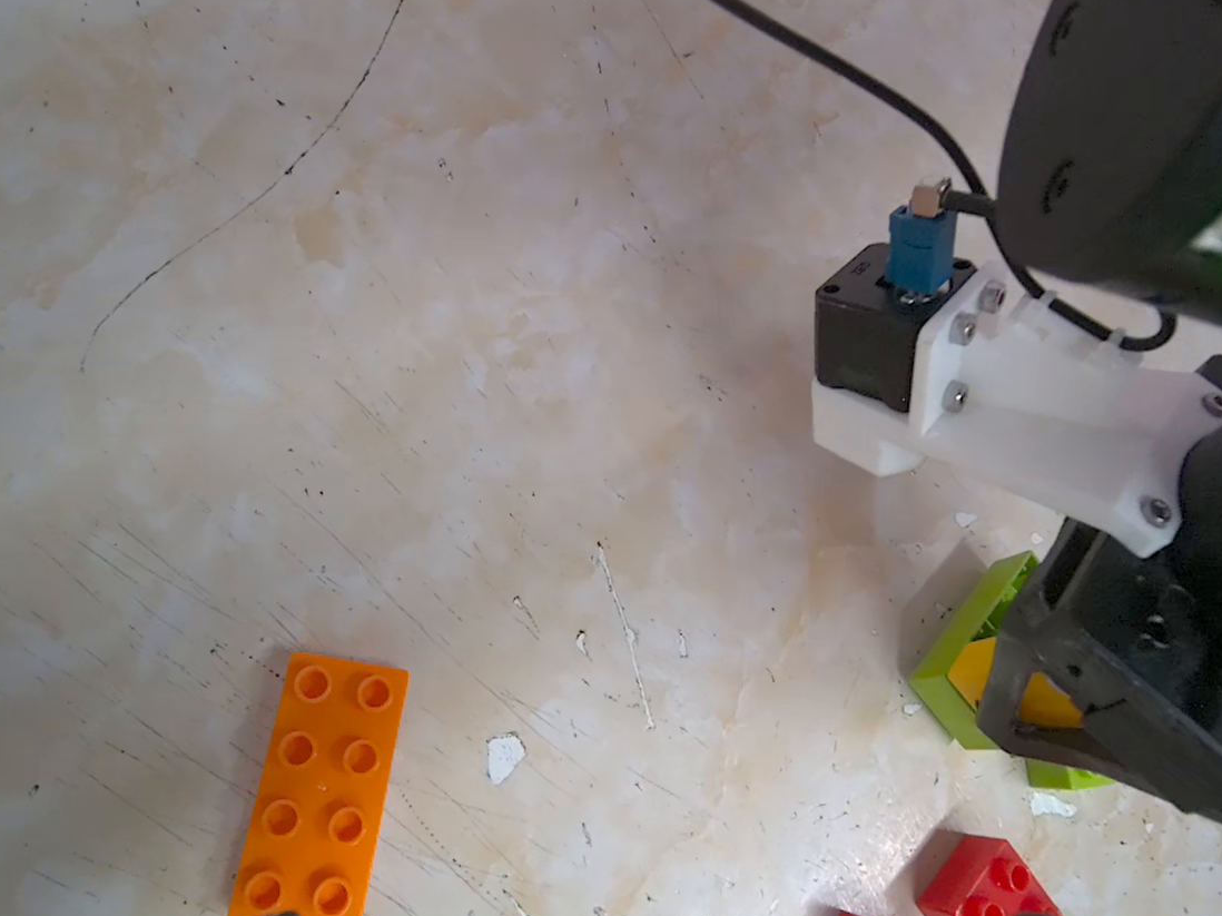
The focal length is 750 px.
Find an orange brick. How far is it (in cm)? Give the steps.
Location: (318, 789)
Opposite edges: (261, 785), (383, 810)
Size in pixels = sqrt((383 - 261)^2 + (810 - 785)^2) = 125 px
True size ≈ 3.1 cm
Depth = focal length * true size / size in pixels = 750 * 3.1 / 125 = 18.6 cm
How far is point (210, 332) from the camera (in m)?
0.23
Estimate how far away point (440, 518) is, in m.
0.23
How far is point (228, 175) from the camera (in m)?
0.24
